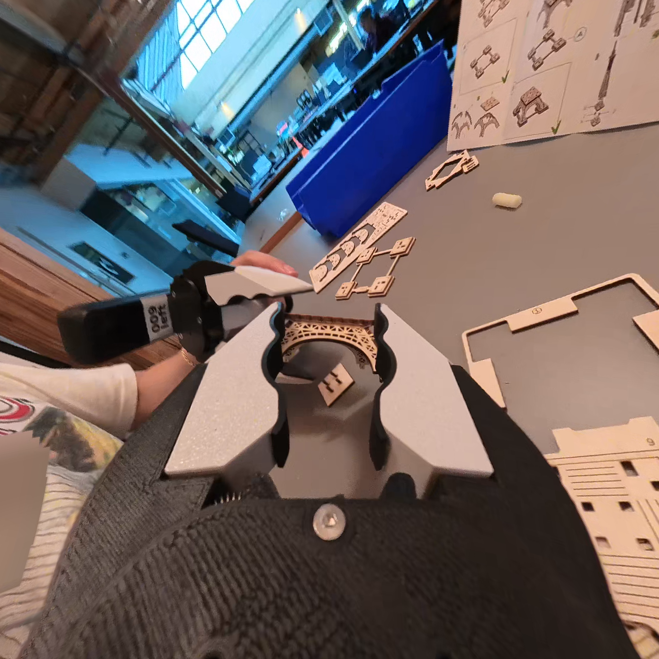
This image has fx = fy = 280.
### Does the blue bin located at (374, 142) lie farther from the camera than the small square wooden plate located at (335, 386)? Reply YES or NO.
YES

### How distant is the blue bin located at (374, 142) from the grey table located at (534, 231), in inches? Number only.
12.0

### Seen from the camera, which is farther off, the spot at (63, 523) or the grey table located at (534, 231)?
spot at (63, 523)

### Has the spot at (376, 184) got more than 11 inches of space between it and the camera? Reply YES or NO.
YES

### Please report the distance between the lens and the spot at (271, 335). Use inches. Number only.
4.2

